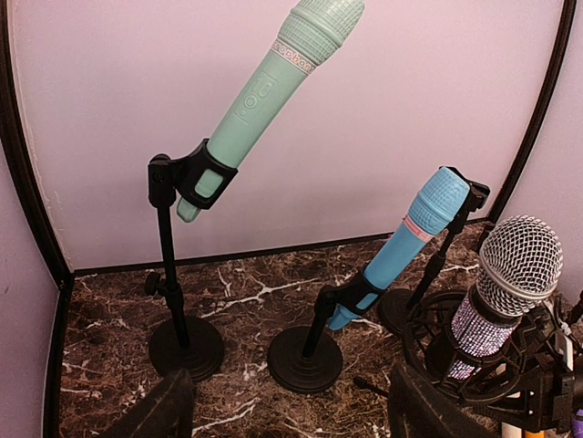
**If I widen the canvas only on the side opposite where the sparkly microphone at (x=529, y=237) lies relative to the gripper, do I extend the left or right edge?
[A] right
[B] left**
B

**Which side of the image is free of the sparkly microphone at (x=529, y=237), right or left?
[A] right
[B] left**
B

**Would the blue microphone at (x=435, y=205) need a longer hook than the sparkly microphone at (x=529, y=237) to pull it in to the camera?
[A] no
[B] yes**
B

